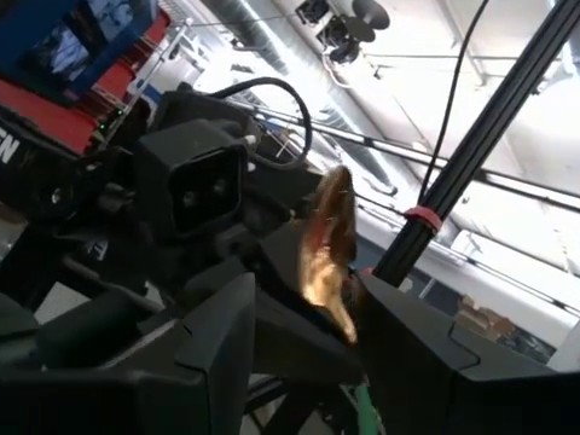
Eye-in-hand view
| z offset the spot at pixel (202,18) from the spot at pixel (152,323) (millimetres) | 3791 |
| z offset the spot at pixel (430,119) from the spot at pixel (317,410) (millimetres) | 3532 |
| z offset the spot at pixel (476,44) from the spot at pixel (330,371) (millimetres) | 2754 |
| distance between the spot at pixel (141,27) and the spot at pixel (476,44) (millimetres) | 2630 |
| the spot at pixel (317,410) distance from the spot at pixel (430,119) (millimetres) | 4003 |
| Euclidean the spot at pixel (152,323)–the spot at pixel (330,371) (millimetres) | 84 |
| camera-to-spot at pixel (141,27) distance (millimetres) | 1126 |
